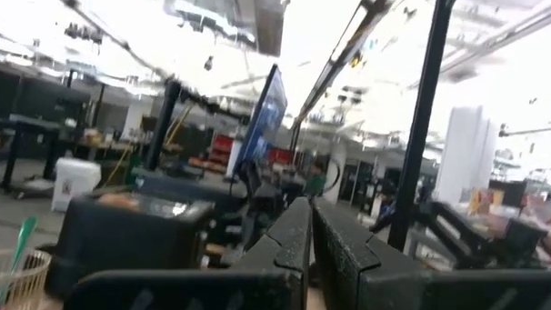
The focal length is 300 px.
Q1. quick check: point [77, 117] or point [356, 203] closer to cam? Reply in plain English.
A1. Comparing point [77, 117] and point [356, 203], the smaller distance from the camera belongs to point [77, 117].

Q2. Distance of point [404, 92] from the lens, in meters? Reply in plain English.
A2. The z-distance from the camera to point [404, 92] is 4.69 m.

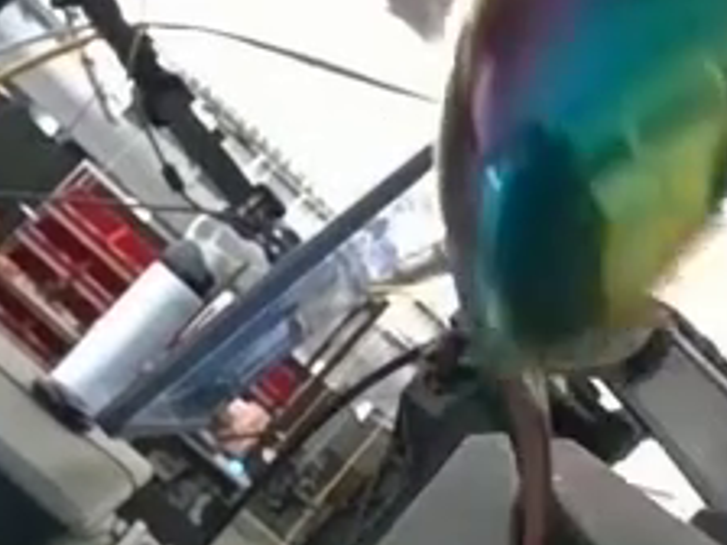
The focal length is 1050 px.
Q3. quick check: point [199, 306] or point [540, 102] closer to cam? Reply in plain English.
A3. Comparing point [199, 306] and point [540, 102], the smaller distance from the camera belongs to point [540, 102].

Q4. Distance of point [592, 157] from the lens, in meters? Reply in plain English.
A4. The z-distance from the camera to point [592, 157] is 0.08 m.

